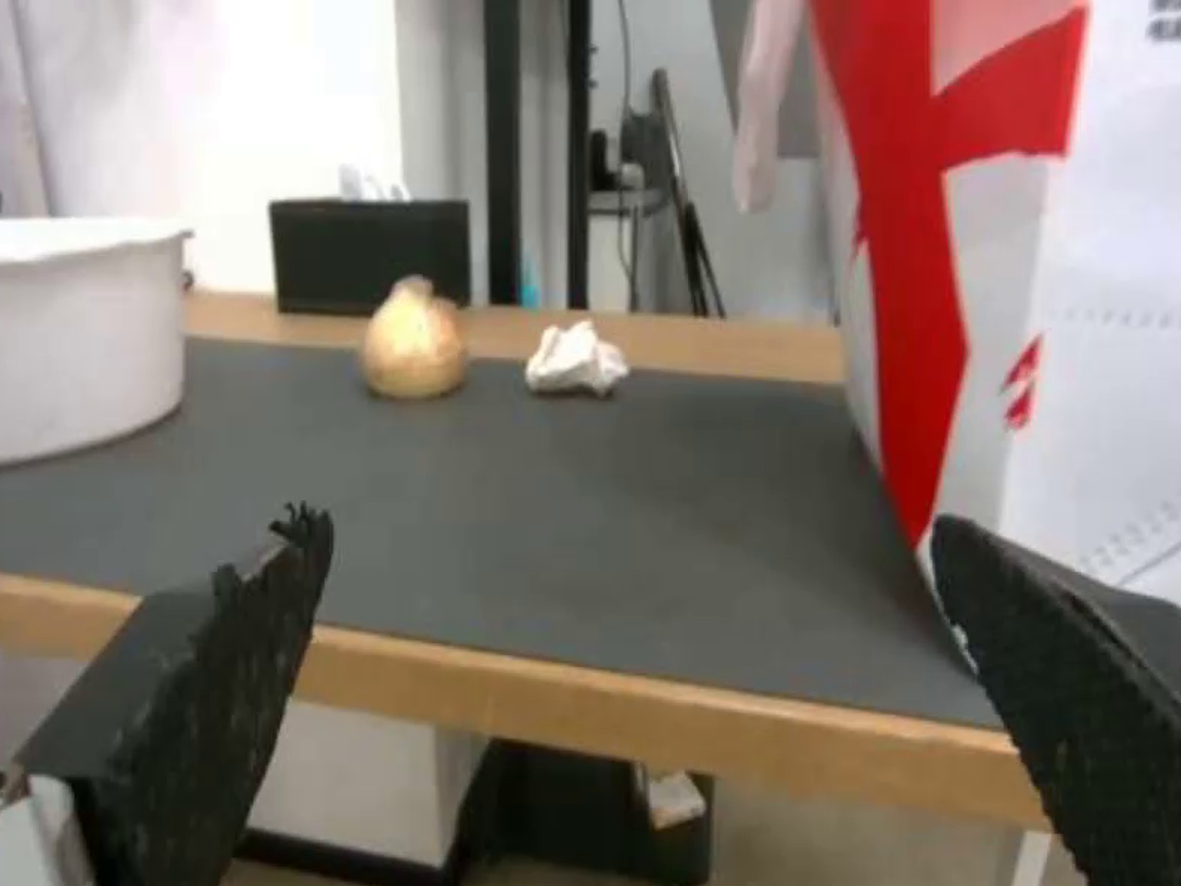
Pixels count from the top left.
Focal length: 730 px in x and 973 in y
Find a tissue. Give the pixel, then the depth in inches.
(577, 358), 21.4 inches

